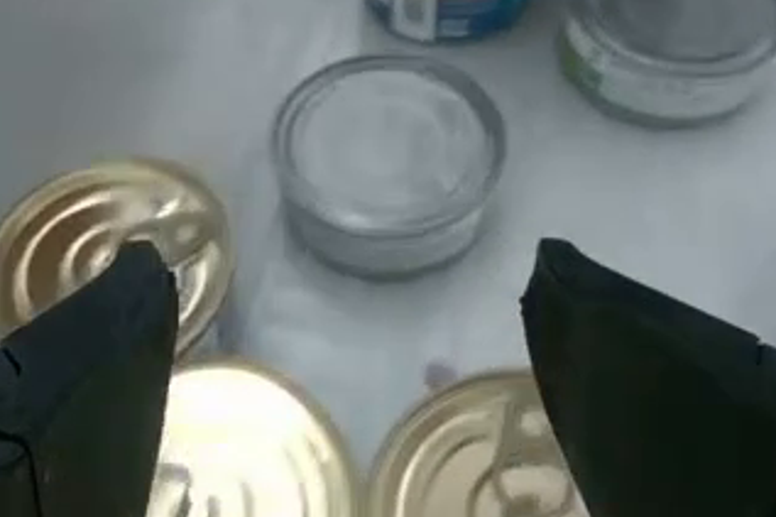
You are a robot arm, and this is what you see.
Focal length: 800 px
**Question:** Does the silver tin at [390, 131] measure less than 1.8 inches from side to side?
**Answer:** Nope

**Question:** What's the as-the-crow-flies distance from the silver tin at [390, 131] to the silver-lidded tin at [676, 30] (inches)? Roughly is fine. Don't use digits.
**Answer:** Five inches

